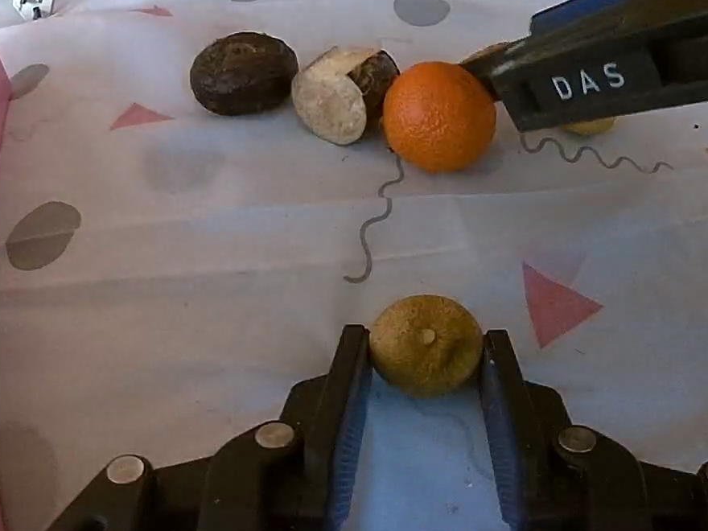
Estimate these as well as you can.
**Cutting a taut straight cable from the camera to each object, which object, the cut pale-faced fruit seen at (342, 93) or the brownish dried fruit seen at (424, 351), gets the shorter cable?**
the brownish dried fruit

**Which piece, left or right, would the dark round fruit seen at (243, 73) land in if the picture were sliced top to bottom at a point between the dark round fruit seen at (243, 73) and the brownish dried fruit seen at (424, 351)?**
left

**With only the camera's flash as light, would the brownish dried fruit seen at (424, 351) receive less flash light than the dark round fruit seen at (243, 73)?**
no

